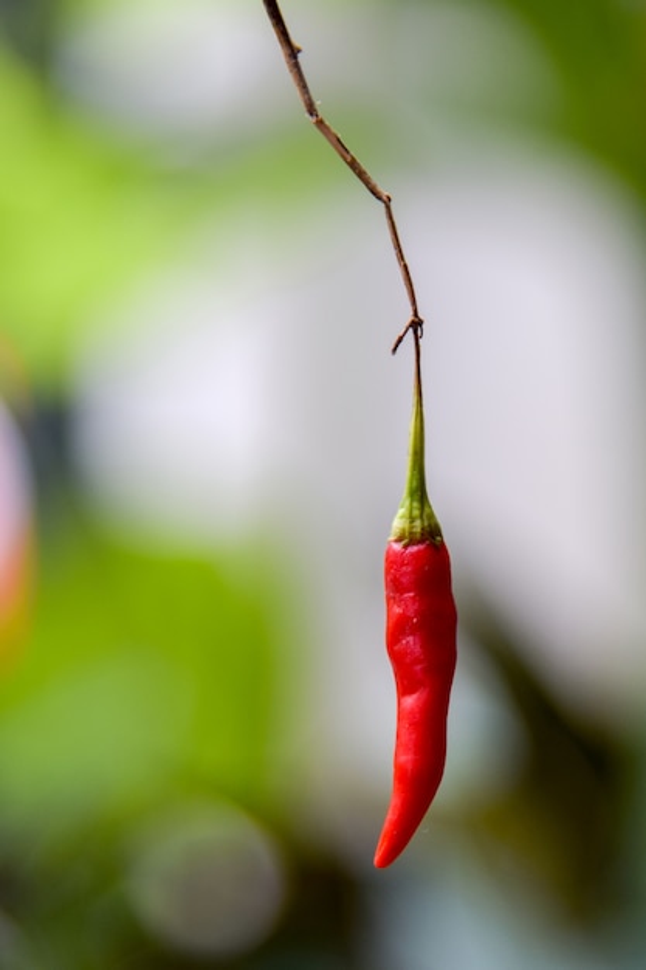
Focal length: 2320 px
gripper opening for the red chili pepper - 0.8 cm.
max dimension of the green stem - 2.6 cm.
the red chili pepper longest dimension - 6.5 cm.
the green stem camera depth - 27.9 cm.
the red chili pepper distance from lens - 28.8 cm.
